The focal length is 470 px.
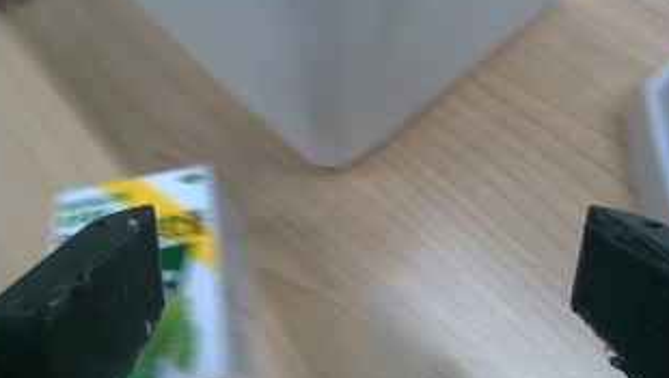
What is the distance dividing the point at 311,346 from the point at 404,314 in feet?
0.108

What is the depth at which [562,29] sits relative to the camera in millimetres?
217

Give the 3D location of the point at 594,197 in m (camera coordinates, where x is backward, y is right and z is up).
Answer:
(-0.175, 0.096, -0.003)

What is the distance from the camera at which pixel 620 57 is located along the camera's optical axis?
0.207m

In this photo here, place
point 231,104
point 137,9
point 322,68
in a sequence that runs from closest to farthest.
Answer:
point 322,68 < point 231,104 < point 137,9

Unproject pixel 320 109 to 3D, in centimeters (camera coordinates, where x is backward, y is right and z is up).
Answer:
(-14.7, -0.4, 2.5)

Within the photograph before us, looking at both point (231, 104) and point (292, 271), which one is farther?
point (231, 104)

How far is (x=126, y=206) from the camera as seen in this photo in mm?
132

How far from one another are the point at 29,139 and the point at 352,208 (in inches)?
5.85

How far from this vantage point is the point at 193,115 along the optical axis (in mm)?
206

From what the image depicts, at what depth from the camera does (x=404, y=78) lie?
0.163 meters

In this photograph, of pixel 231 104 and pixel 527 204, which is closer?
pixel 527 204

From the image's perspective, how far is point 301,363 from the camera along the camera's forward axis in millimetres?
152

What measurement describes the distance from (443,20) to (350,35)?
0.145 feet

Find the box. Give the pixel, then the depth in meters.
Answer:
[186,264], 0.123 meters

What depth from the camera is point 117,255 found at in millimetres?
73

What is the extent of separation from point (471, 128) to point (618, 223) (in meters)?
0.118

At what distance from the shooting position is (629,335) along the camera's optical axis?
0.076 meters
